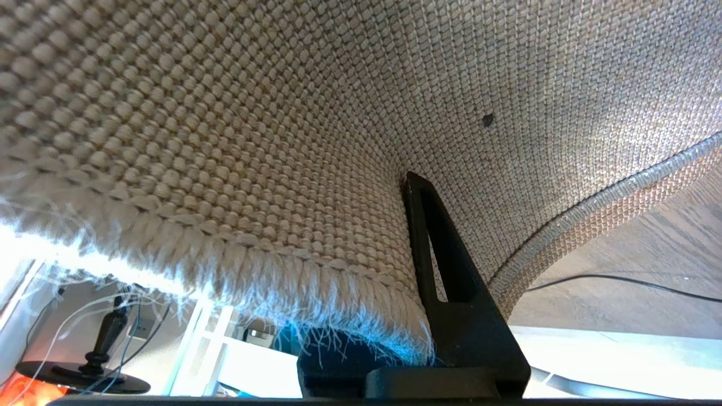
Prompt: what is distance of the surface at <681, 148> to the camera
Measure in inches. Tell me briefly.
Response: Somewhere near 5.9 inches.

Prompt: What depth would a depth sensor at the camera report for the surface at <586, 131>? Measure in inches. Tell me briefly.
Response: Depth: 5.5 inches.

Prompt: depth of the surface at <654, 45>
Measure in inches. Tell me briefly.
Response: I'd estimate 4.8 inches.

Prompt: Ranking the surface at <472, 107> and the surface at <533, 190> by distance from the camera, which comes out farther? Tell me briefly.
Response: The surface at <533, 190>, I'd say.

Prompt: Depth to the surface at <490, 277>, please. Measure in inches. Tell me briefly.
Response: It's 6.5 inches away.

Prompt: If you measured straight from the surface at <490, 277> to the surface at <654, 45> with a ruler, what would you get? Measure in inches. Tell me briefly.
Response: Straight line: 4.1 inches.

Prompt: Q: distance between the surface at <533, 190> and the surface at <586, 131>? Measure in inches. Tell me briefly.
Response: Just about 1.2 inches.

